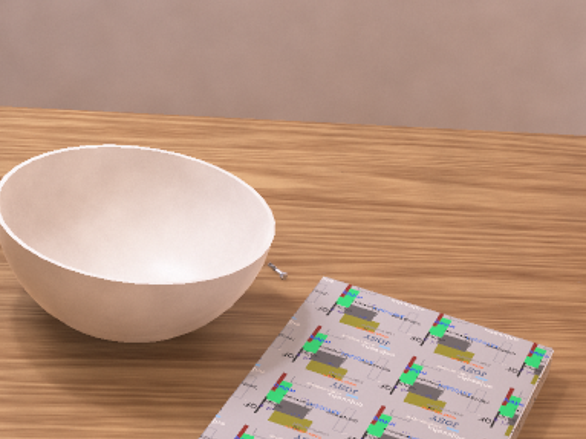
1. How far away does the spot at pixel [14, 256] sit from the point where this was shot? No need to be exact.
1.2 m.
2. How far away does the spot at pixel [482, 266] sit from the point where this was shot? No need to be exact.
1.4 m.
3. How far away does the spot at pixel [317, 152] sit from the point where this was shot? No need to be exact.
1.5 m.
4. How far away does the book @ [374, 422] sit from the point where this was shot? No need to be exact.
1.2 m.
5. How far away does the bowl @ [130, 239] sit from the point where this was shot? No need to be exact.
1.3 m.
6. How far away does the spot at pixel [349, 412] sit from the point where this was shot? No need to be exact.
1.2 m.
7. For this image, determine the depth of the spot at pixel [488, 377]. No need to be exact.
1.2 m.
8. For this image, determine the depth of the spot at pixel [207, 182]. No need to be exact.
1.3 m.
